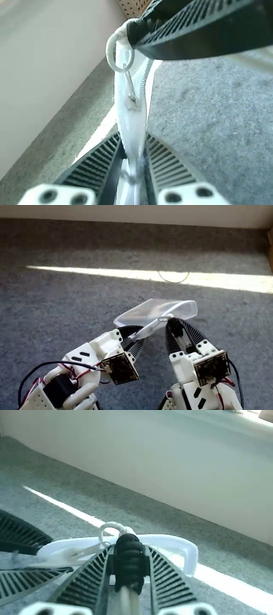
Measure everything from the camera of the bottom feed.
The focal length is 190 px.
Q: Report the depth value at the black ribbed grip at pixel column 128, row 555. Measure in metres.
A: approximately 0.114 metres
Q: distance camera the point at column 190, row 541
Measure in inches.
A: approximately 17.9 inches
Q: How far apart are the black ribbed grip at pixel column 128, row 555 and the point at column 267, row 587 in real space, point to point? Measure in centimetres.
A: approximately 40.1 centimetres
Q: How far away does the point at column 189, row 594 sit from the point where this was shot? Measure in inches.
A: approximately 3.4 inches
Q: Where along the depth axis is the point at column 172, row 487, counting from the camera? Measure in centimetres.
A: approximately 53.8 centimetres
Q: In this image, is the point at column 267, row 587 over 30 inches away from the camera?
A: no
